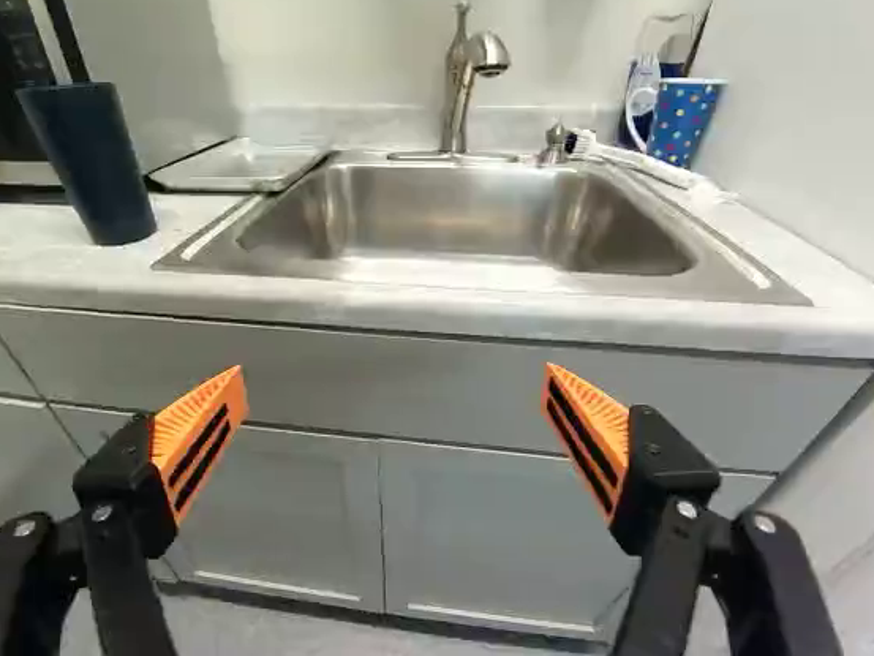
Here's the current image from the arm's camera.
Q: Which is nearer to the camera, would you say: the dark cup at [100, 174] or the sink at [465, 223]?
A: dark cup
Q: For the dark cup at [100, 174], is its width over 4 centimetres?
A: yes
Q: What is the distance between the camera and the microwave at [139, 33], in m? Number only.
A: 0.548
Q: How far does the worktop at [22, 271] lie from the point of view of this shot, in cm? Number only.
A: 40.3
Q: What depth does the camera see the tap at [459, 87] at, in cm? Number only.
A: 64.8
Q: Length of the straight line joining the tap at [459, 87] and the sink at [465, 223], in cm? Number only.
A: 24.5
